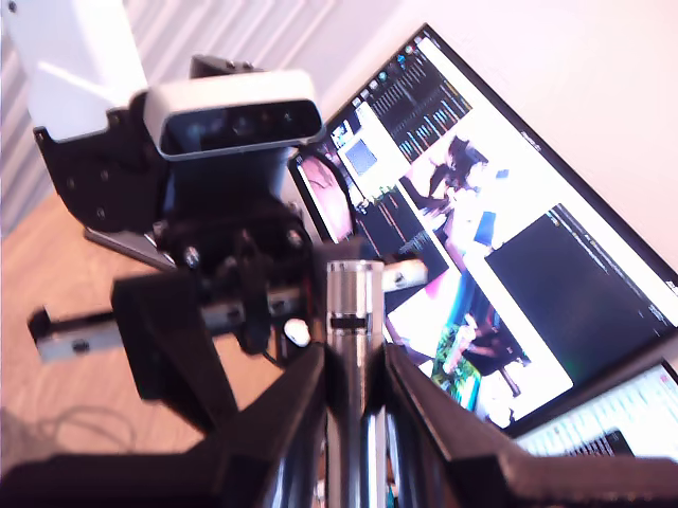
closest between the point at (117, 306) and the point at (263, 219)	The point at (117, 306).
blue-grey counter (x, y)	Not in view.
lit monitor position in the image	(530, 276)
